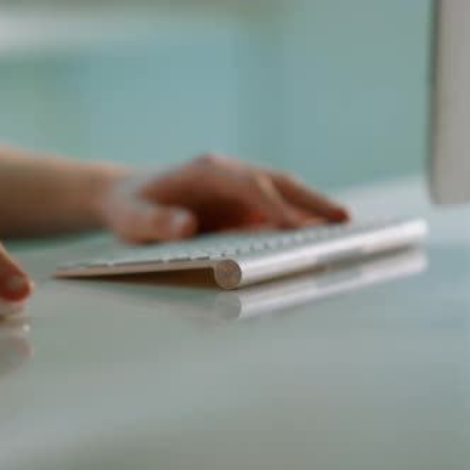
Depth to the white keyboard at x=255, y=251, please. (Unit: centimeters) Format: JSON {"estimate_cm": 124.4}
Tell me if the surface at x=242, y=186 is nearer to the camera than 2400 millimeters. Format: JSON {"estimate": true}
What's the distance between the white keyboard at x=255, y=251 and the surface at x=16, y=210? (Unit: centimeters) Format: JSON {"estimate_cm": 52.0}
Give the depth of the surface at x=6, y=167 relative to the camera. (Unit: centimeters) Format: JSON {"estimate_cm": 172.8}
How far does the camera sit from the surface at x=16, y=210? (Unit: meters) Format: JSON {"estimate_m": 1.723}
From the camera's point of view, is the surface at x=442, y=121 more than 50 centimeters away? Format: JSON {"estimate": true}
